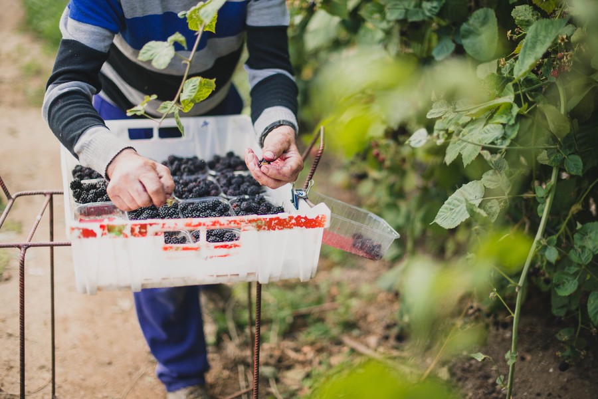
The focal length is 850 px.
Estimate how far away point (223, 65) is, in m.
1.996
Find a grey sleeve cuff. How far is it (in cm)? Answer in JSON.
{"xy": [99, 148], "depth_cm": 160.7}
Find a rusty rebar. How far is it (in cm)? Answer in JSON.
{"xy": [315, 157], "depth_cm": 176.0}
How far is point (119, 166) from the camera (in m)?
1.567
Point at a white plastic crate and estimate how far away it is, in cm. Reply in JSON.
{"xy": [200, 259], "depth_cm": 153.6}
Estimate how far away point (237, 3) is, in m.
1.880
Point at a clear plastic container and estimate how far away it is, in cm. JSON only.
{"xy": [355, 229], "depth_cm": 166.8}
